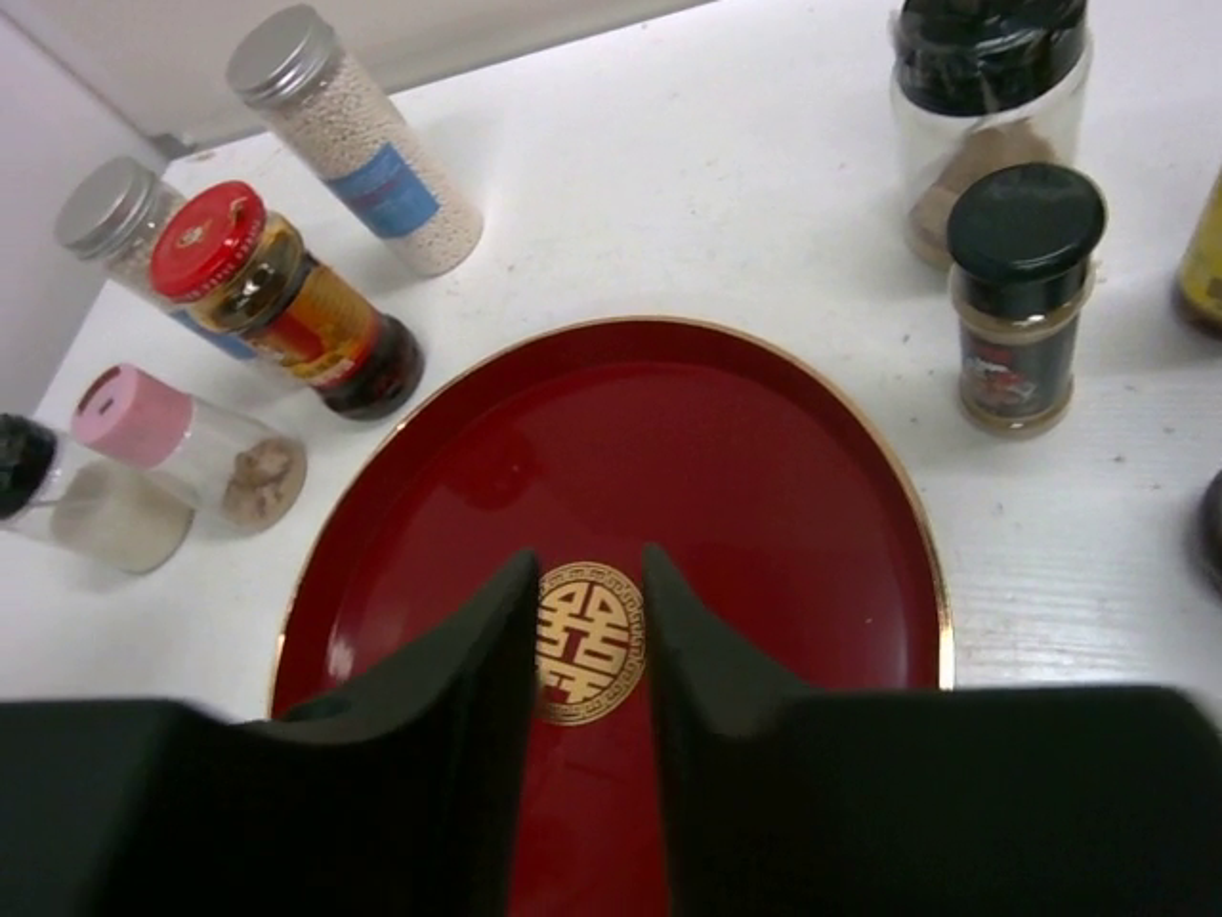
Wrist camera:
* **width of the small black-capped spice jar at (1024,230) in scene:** 4 cm
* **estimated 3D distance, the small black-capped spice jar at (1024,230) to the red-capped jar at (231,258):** 31 cm
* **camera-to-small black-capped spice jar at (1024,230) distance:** 21 cm
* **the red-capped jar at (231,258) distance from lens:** 33 cm
